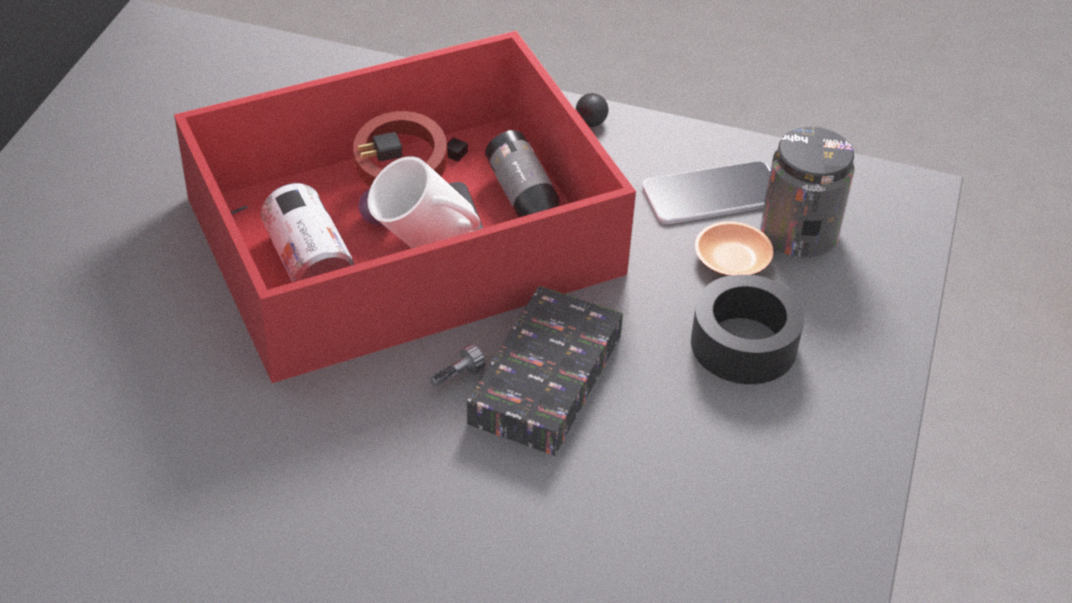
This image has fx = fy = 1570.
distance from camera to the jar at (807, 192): 5.4 feet
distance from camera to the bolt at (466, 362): 5.2 feet
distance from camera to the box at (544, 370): 5.1 feet
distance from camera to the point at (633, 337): 5.4 feet
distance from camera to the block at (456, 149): 5.9 feet
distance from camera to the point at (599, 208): 5.3 feet
